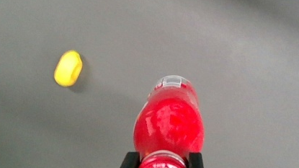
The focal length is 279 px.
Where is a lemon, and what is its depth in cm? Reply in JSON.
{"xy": [68, 68], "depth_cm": 60.2}
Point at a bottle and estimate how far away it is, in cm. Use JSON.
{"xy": [168, 124], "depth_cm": 16.0}
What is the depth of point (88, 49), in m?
0.633
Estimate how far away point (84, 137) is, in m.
0.661
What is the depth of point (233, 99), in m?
0.684
